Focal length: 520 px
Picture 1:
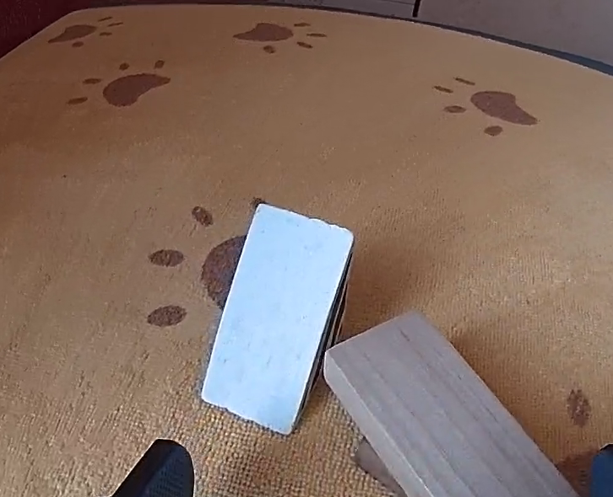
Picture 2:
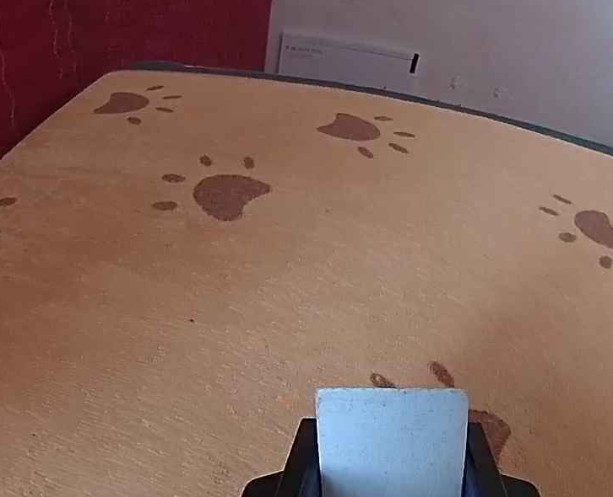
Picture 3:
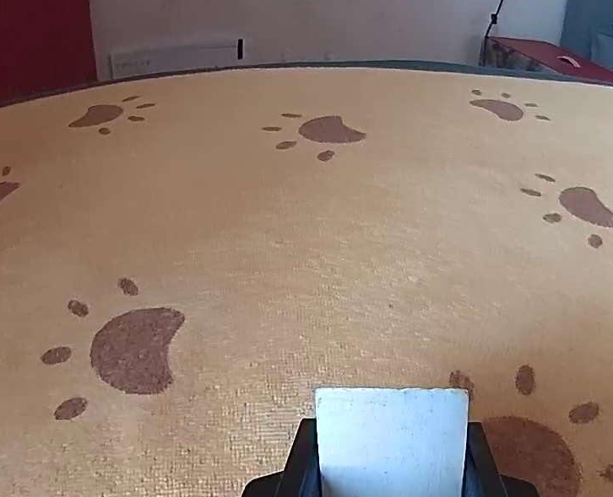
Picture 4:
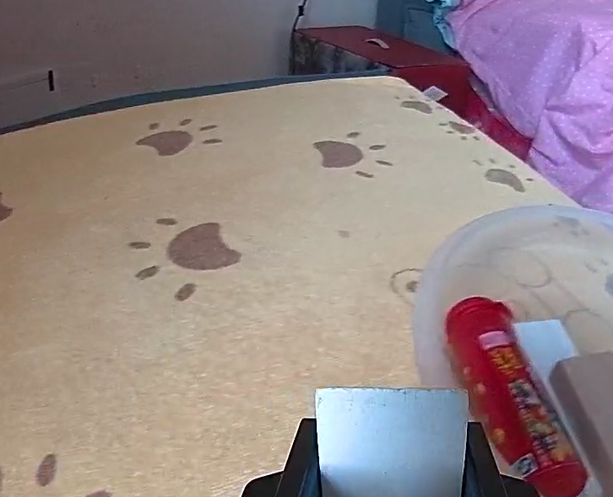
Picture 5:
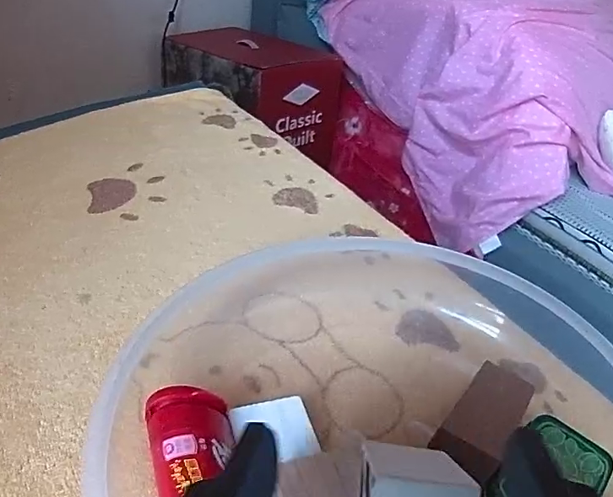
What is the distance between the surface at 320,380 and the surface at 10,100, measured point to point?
151.3 centimeters
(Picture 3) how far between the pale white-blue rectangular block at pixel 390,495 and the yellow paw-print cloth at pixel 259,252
14.5 centimeters
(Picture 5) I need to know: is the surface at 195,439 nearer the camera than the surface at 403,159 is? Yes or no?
yes
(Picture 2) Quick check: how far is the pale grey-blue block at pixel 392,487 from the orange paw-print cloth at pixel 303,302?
12.0 centimeters
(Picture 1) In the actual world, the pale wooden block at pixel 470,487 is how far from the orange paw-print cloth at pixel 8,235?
19.7 centimeters
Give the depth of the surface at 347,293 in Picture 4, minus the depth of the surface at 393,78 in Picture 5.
-99.8 centimeters
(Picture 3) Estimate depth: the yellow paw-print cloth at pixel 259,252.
22.7 centimeters
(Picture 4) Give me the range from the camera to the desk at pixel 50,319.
23.3 centimeters
